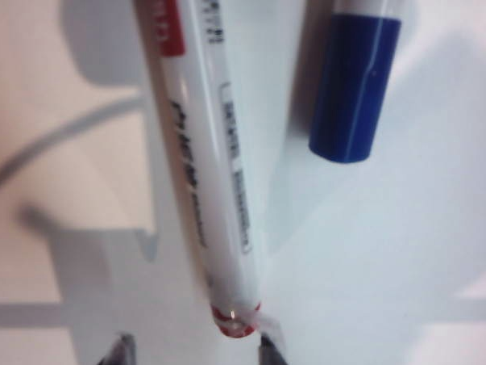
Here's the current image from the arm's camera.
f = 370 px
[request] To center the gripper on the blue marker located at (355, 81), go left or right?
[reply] I'd say right.
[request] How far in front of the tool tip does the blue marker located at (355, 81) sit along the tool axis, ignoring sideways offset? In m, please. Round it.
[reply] Close to 0.02 m.
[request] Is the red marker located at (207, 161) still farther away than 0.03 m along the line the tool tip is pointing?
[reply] No.
